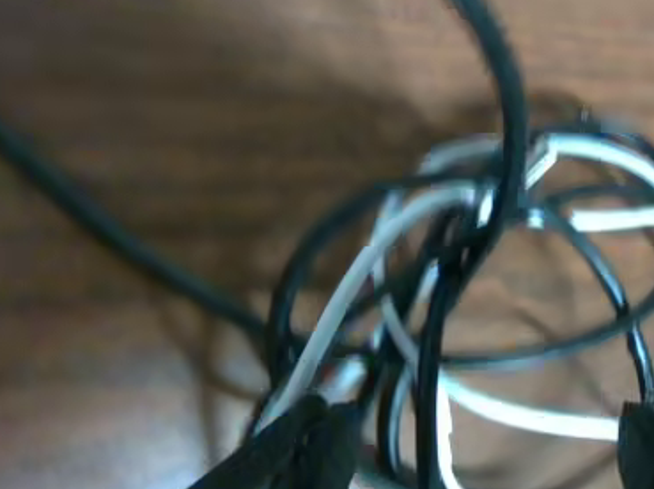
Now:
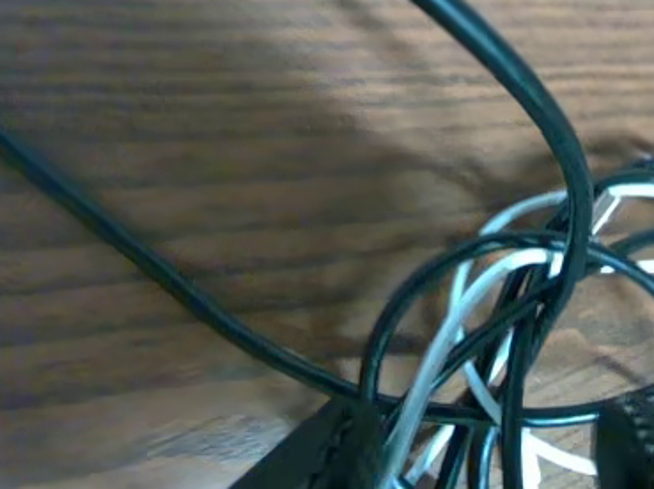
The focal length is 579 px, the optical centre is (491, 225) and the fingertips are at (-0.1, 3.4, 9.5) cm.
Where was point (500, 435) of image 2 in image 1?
[415, 380]
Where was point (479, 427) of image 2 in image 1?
[393, 369]
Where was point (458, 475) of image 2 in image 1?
[369, 418]
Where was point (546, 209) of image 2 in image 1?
[478, 157]
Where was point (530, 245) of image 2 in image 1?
[460, 186]
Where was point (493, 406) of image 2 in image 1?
[409, 349]
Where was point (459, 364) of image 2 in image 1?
[378, 305]
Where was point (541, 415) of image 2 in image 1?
[458, 361]
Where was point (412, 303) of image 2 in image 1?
[331, 241]
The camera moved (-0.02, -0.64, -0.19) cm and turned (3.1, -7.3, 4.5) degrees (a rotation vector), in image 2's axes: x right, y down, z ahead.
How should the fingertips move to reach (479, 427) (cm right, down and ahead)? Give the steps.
In image 1: (393, 369)
Lens distortion: small
With the camera's turn undone = (393, 369) rotated by (-3.1, 7.3, -4.5) degrees = (480, 405)
Shift in y = 405 - 427 = -22 px
Pixels from centre = 405 - 225 = 180 px
Depth = (focal length * move down - pixels from centre * move ahead) / shift = (579 * (-0.64) - 180 * (-0.19)) / (-22) = (-370.56 - (-34.2)) / (-22) = -336.36 / (-22) = 15.3 cm
Right of the camera = (x - centre x) * depth / focal length = (479 - 491) * 15.3 / 579 = -0.3 cm
Down from the camera = (y - centre y) * depth / focal length = (427 - 225) * 15.3 / 579 = 5.3 cm
Offset = (right, down, depth) - fingertips = (-0.3, 5.3, 15.3) - (-0.1, 3.4, 9.5) = (-0.2, 1.9, 5.8) cm
Between the fingers? no
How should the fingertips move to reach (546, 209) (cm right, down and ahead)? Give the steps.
In image 1: (478, 157)
Lens distortion: small
With the camera's turn undone = (478, 157) rotated by (-3.1, 7.3, -4.5) degrees = (548, 187)
Shift in y = 187 - 209 = -22 px
Pixels from centre = 187 - 225 = -38 px
Depth = (focal length * move down - pixels from centre * move ahead) / shift = (579 * (-0.64) - (-38) * (-0.19)) / (-22) = (-370.56 - 7.22) / (-22) = -377.78 / (-22) = 17.2 cm
Right of the camera = (x - centre x) * depth / focal length = (546 - 491) * 17.2 / 579 = 1.6 cm
Down from the camera = (y - centre y) * depth / focal length = (209 - 225) * 17.2 / 579 = -0.5 cm
Offset = (right, down, depth) - fingertips = (1.6, -0.5, 17.2) - (-0.1, 3.4, 9.5) = (1.7, -3.9, 7.7) cm
Between the fingers? no
